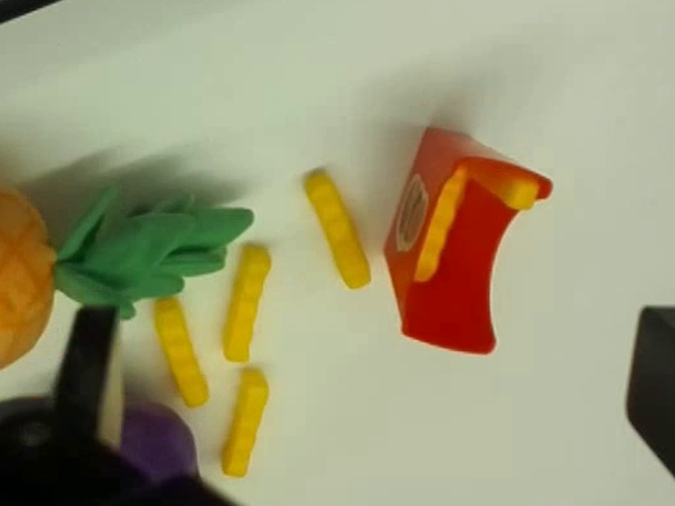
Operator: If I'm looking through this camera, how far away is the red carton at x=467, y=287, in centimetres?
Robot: 38.3
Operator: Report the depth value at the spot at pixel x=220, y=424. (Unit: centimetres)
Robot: 44.9
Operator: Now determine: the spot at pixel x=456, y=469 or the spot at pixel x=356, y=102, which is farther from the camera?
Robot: spot at pixel x=456, y=469
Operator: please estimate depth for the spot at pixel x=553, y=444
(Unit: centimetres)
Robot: 48.7
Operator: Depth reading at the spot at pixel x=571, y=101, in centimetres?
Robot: 41.6
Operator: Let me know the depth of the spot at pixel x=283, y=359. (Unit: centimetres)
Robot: 44.1
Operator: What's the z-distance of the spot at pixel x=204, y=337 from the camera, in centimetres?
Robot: 42.9
